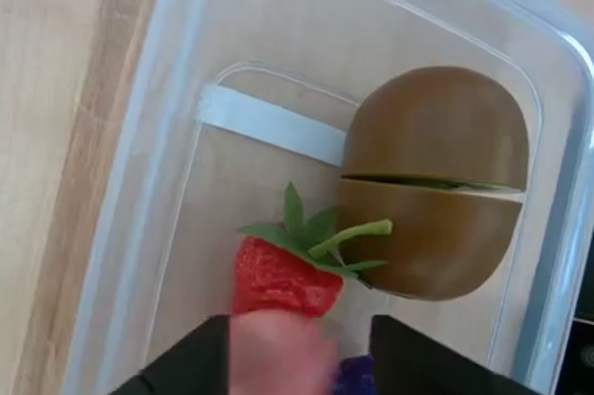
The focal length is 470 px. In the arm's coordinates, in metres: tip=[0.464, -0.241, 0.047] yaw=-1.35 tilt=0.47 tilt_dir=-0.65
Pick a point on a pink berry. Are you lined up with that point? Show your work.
Pink berry: at (279, 372)
Where the gripper would land: (286, 330)
Error right in the picture: about -0.003 m
Error up in the picture: about -0.010 m
Picture right, in the arm's axes = (cos(yaw), sin(yaw)) = (cos(-1.35), sin(-1.35)) = (0.219, -0.976)
Picture up, in the arm's axes = (-sin(yaw), cos(yaw)) = (0.976, 0.219)
Move = error right * picture right + error up * picture up = -0.003 * (0.219, -0.976) + (-0.010) * (0.976, 0.219) = (-0.010, 0.001) m
Goal = tip + move = (0.464, -0.241) + (-0.010, 0.001) = (0.454, -0.240) m
Length of the move = sqrt((-0.010)^2 + 0.001^2) = 0.010 m
Lined up (within 0.02 m)? 0.010 < 0.02, so yes
